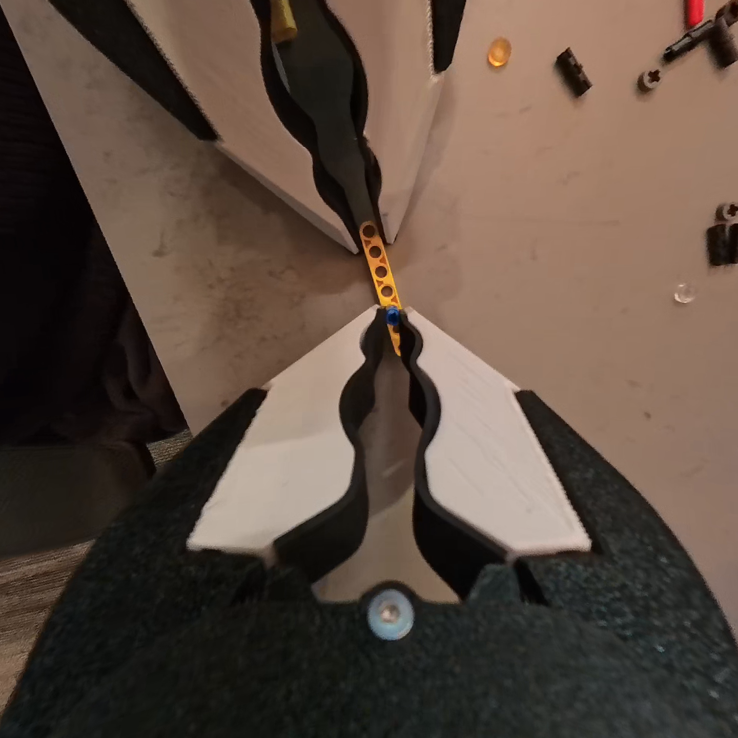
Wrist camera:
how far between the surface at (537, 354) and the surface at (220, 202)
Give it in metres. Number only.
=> 0.144
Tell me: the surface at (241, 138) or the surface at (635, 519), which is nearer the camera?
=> surface at (635, 519)
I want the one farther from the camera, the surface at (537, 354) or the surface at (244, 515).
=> surface at (537, 354)
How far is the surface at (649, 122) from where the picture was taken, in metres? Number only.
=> 0.145
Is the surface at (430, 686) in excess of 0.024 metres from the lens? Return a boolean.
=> true
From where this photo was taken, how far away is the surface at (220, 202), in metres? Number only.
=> 0.164
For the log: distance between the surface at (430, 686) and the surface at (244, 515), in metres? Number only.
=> 0.038
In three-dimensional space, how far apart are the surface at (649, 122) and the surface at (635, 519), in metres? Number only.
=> 0.156
